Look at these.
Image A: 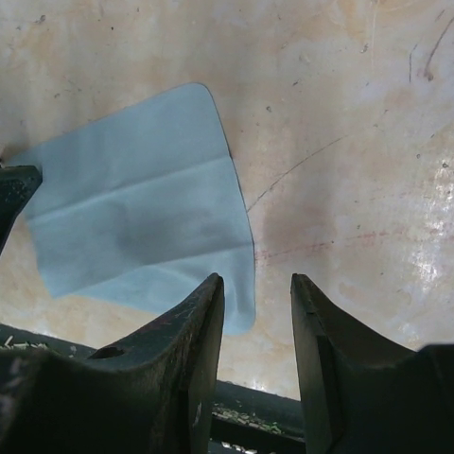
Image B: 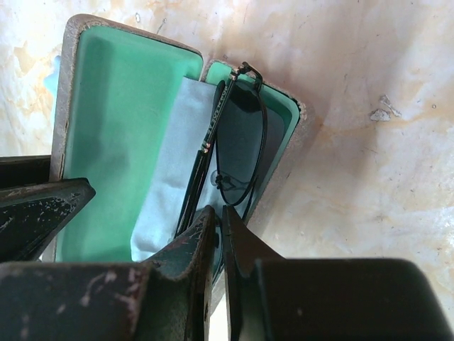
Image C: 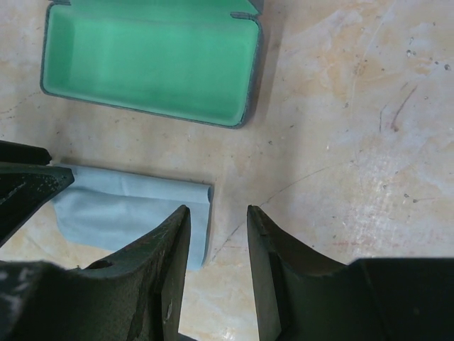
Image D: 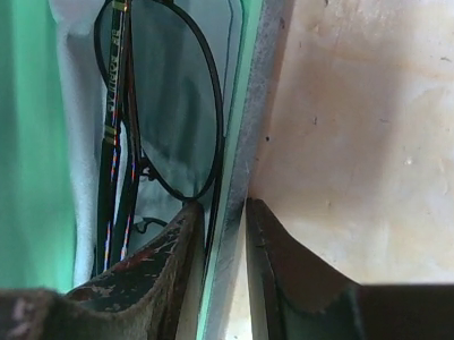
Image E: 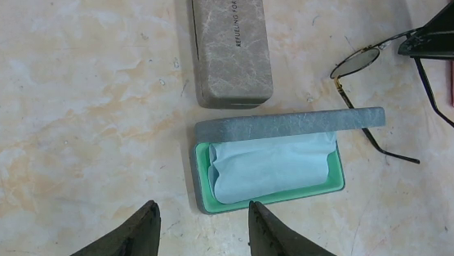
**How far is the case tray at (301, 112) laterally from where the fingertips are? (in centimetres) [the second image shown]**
Right by 3.6 cm.

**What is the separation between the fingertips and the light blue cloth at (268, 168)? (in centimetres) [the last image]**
Approx. 18.2 cm.

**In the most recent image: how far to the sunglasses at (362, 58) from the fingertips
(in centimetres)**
Approx. 34.0 cm.

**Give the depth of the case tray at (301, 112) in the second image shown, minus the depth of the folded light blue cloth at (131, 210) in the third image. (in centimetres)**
-9.3 cm.

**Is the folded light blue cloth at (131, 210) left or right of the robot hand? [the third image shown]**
Left.

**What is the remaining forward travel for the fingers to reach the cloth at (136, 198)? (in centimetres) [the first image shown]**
Approx. 6.4 cm.

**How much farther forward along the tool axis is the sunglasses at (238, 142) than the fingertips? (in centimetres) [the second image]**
Approx. 2.3 cm.

